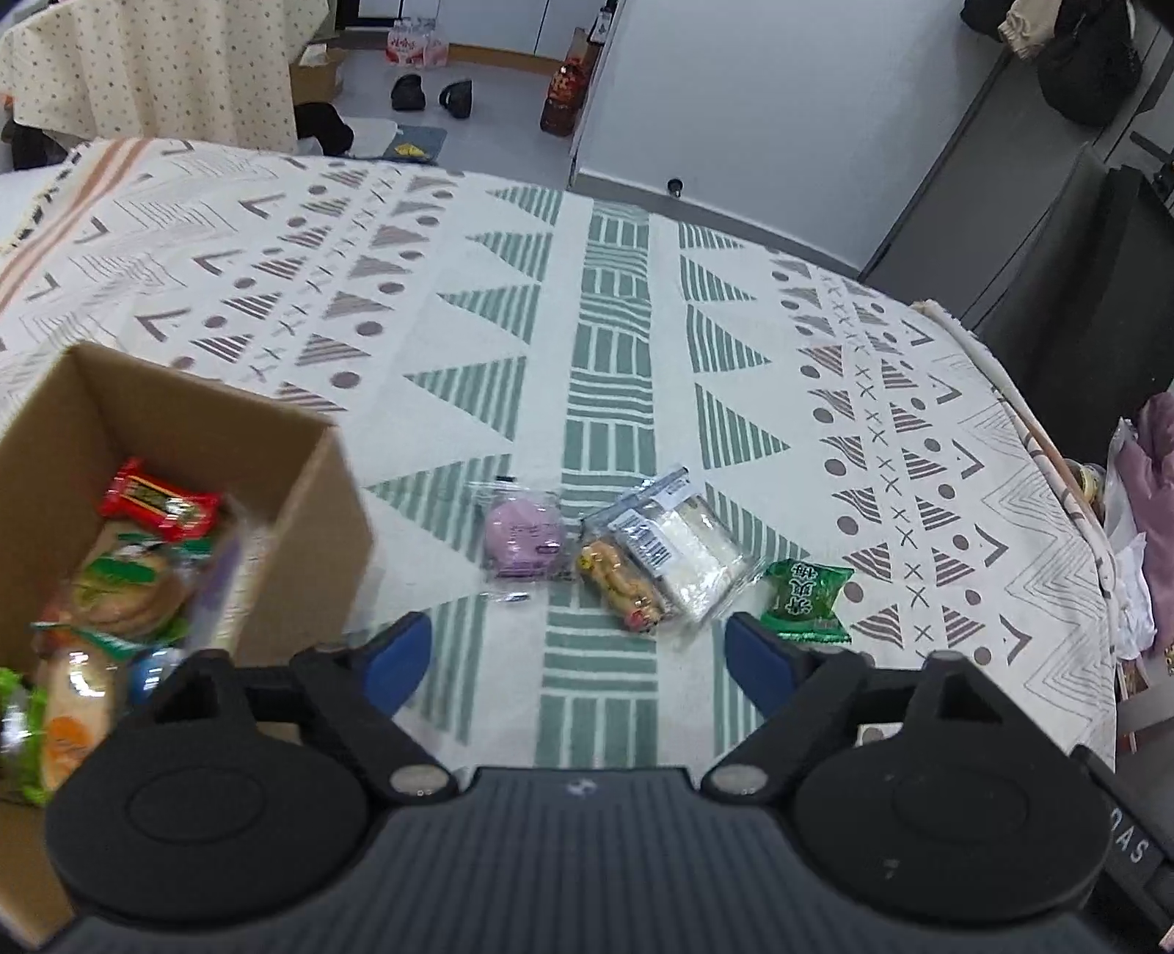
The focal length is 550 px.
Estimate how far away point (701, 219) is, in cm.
132.0
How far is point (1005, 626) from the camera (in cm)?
30.2
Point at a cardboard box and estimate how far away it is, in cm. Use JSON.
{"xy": [312, 84], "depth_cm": 125.1}
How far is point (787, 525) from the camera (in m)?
0.308
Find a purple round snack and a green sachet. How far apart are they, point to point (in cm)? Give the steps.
Purple round snack: pixel (523, 531), depth ≈ 24.6 cm
Green sachet: pixel (800, 614), depth ≈ 25.1 cm
Difference across the image ≈ 14.2 cm
Depth difference = 25.1 − 24.6 = 0.5 cm
Distance = √(difference across the image² + depth difference²) = √(14.2² + 0.5²) = 14.2 cm
